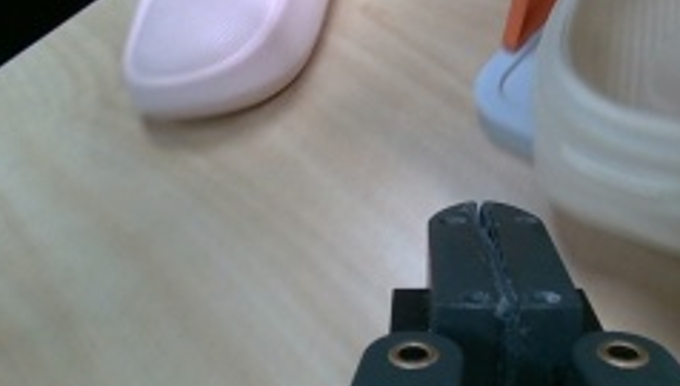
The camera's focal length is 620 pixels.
Is it the point at (618,44) or the point at (175,32) that's closer to the camera?
1) the point at (175,32) 2) the point at (618,44)
Answer: 2)
Is it the point at (407,155) or the point at (38,264) that's closer to the camera?
1) the point at (38,264) 2) the point at (407,155)
Answer: 2)
Is it the point at (212,70) or the point at (215,307) that's closer to the camera?
1) the point at (212,70) 2) the point at (215,307)
Answer: 2)
Estimate how far the point at (215,307) lies from the point at (175,32) in the physical scene.
1) 21.2 cm 2) 35.4 cm 3) 12.7 cm
Answer: 3)
Estimate the true distance between the point at (38,264) and the point at (407,155).
1) 15.8 cm 2) 30.1 cm
Answer: 1)
The point at (355,235): less than 30 cm from camera?
1) Yes 2) No
Answer: 1)
If you measured straight from the point at (618,44) to the point at (212,70) with a ruler, what would you get?
1) 16.3 cm 2) 35.2 cm 3) 51.8 cm 4) 23.9 cm
Answer: 1)
